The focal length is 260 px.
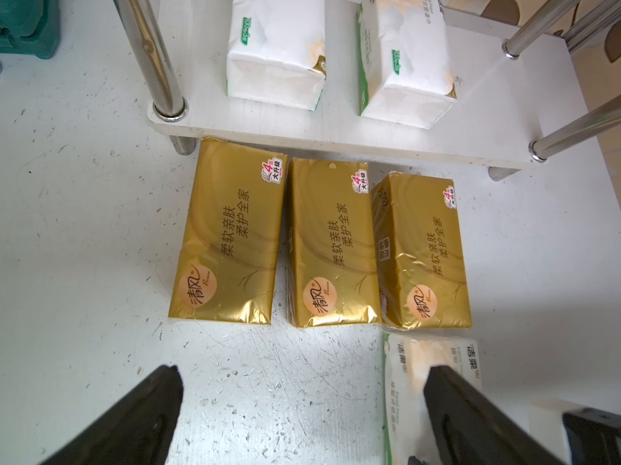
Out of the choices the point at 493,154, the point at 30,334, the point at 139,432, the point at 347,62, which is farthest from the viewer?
the point at 493,154

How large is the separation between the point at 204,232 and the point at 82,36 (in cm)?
30.0

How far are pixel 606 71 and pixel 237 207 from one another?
2.696ft

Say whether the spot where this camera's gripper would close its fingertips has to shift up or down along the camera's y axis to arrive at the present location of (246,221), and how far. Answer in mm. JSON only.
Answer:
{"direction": "up", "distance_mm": 59}

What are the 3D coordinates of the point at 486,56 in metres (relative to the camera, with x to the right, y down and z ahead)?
(0.253, -0.238, 0.380)

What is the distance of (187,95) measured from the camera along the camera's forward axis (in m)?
0.251

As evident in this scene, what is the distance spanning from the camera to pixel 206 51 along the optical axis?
268mm

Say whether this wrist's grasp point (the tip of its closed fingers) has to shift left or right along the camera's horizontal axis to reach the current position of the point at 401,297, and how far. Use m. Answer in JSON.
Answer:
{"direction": "right", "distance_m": 0.091}

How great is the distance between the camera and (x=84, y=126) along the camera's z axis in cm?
28.1

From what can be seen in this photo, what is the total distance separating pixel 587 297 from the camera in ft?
1.342

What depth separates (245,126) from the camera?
259 millimetres

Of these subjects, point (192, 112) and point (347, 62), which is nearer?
point (192, 112)

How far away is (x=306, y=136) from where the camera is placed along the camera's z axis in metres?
0.274

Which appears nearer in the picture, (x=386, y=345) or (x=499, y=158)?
(x=386, y=345)

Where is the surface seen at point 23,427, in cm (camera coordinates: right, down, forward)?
(-24.4, 15.5, 21.4)

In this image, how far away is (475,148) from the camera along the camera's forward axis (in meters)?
0.331

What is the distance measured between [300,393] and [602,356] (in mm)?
452

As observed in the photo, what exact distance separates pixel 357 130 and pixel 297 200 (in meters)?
0.110

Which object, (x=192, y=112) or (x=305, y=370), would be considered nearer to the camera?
(x=192, y=112)

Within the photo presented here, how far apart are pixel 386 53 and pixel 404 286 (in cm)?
21.5

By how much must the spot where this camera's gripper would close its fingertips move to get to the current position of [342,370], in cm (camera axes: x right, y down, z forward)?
(3.7, 9.5, 19.7)

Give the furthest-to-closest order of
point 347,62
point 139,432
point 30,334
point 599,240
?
1. point 599,240
2. point 347,62
3. point 30,334
4. point 139,432

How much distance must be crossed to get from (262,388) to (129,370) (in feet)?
0.420

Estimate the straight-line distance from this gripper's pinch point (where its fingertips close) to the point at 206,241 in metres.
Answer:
0.153

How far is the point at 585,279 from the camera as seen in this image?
1.369 feet

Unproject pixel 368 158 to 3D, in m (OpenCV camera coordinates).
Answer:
(0.081, -0.097, 0.365)

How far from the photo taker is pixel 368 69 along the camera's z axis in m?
0.280
